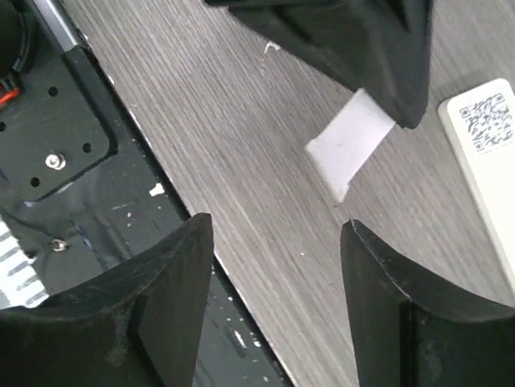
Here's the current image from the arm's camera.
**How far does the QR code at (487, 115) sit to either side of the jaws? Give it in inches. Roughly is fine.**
right 4 in

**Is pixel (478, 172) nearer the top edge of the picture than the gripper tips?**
yes

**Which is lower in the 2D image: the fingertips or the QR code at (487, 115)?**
the fingertips

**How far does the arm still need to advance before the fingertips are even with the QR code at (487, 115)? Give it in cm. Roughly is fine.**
roughly 9 cm

